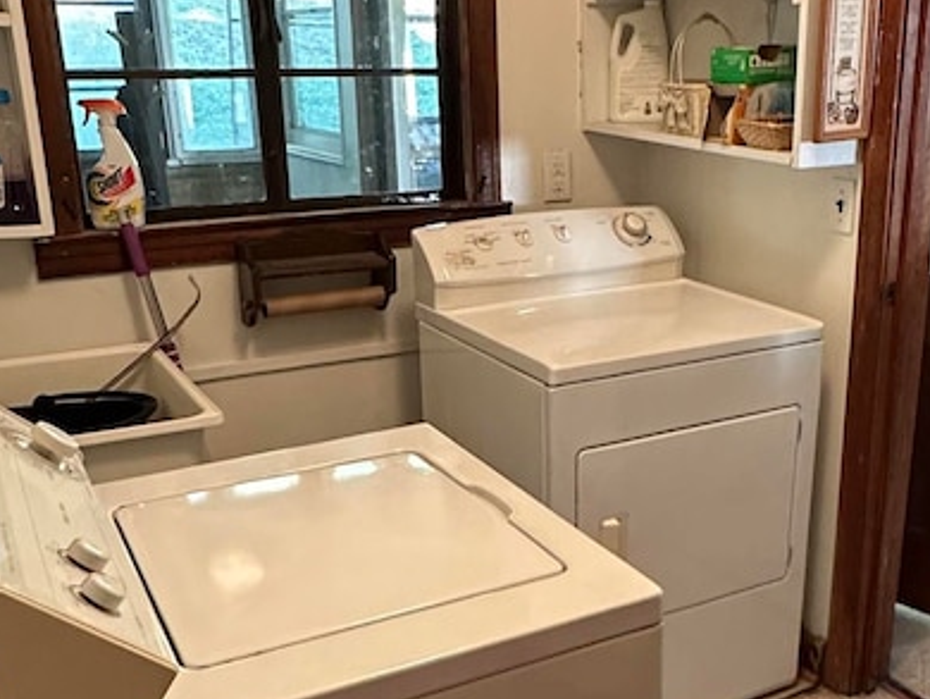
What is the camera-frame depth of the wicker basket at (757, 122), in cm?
242.8
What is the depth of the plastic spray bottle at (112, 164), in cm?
240.2
